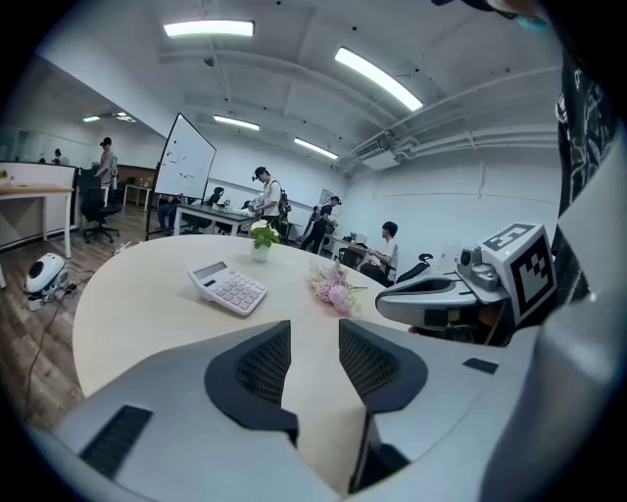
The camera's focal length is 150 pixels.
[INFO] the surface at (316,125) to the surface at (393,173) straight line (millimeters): 2499
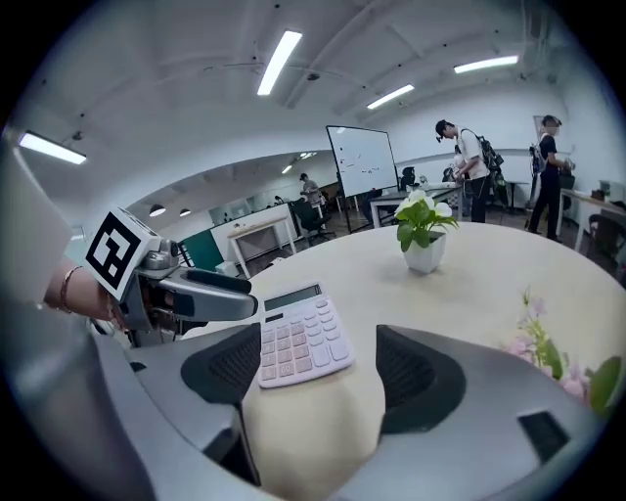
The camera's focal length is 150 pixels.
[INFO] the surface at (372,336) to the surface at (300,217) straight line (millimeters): 3464
